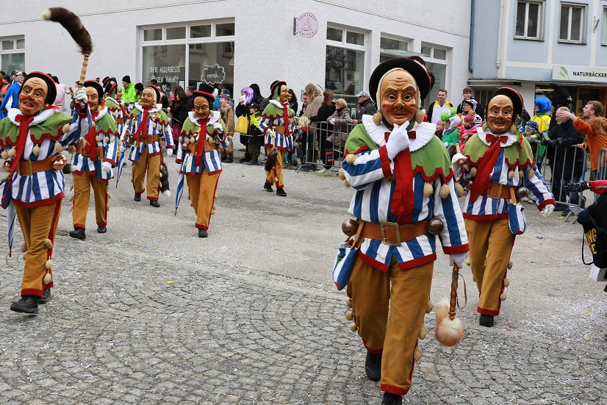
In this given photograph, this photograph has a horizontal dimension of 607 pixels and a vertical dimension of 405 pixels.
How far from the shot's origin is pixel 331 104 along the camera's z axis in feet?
55.4

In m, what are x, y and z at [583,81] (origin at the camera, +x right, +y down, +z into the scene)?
(10.68, -4.62, 27.67)

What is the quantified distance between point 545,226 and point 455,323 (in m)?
7.49

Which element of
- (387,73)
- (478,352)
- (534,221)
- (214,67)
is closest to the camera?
(387,73)

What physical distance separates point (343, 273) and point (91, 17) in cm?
2103

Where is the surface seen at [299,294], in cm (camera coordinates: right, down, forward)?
(-4, 84, 660)

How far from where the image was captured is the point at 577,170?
12249 mm

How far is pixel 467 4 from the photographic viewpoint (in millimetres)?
25825

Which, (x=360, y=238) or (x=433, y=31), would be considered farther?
(x=433, y=31)

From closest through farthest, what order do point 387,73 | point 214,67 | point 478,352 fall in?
1. point 387,73
2. point 478,352
3. point 214,67

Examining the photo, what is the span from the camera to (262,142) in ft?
56.6

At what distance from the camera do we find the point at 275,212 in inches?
439

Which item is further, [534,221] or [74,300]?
[534,221]

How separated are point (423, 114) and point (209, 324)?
2513mm

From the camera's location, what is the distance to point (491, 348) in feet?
17.7

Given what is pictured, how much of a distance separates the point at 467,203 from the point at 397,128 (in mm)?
2432

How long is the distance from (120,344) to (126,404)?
3.39 feet

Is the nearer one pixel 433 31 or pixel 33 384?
pixel 33 384

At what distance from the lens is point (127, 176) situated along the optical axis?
1464 cm

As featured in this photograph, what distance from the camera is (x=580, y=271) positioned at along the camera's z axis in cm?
818

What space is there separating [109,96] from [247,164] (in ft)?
17.5

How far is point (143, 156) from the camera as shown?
1142 cm

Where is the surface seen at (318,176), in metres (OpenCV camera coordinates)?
(0.33, -0.57, 15.81)
